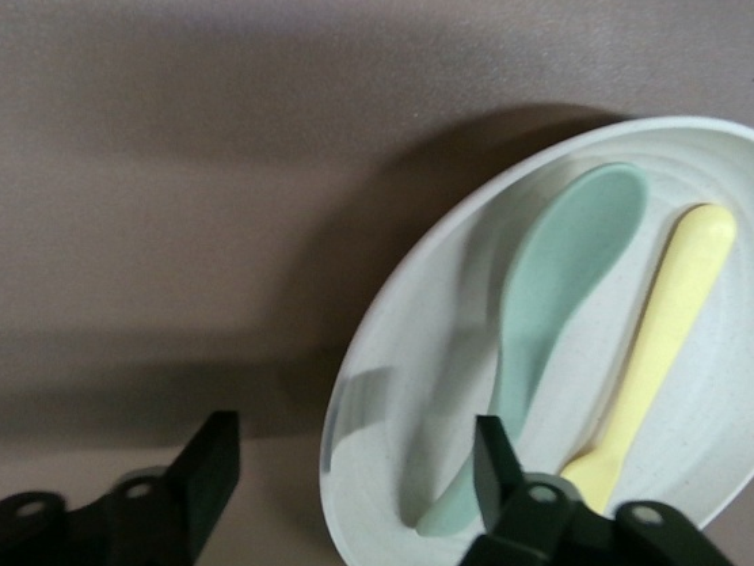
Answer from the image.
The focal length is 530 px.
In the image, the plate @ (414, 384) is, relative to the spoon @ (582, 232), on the left.
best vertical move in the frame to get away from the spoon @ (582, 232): down
